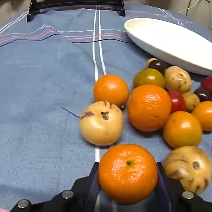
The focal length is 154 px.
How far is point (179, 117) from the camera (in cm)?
13.9
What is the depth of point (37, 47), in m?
0.22
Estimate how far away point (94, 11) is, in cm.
43.0
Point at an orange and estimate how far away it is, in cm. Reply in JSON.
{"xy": [127, 173], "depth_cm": 9.6}
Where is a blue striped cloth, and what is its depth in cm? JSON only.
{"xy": [2, 92], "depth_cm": 15.5}
